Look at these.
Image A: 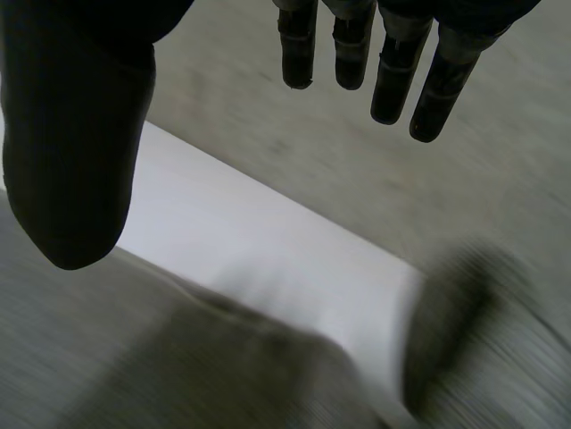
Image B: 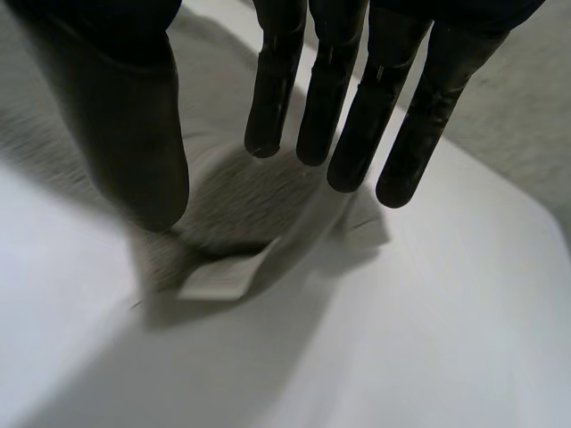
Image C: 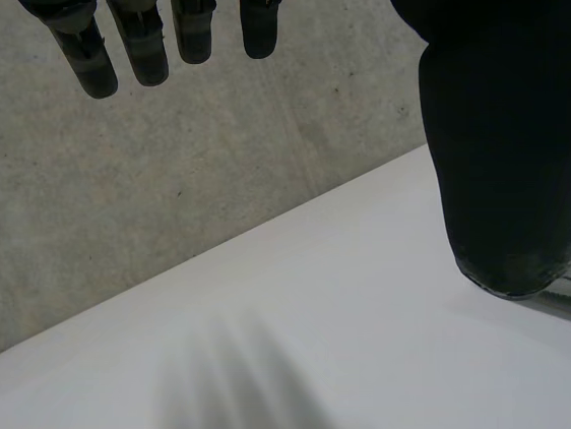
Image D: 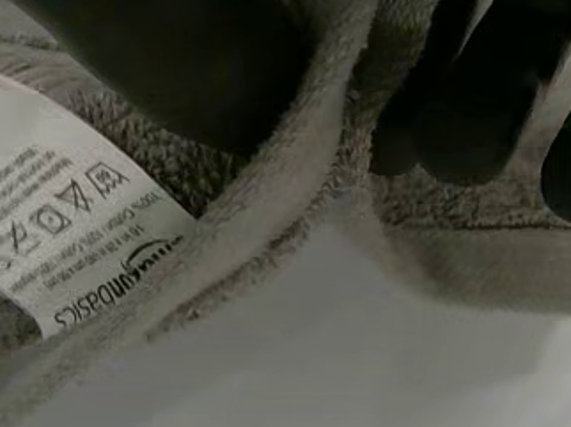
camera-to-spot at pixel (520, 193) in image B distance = 60.1cm
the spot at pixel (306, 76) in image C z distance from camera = 65.3cm
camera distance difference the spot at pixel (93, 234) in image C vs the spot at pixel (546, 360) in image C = 35.7cm
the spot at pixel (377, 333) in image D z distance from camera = 21.3cm
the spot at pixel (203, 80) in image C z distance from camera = 59.6cm
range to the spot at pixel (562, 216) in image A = 55.0cm
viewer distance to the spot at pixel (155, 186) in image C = 59.4cm
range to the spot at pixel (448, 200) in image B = 43.4cm
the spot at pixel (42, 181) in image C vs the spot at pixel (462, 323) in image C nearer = The spot at pixel (462, 323) in image C
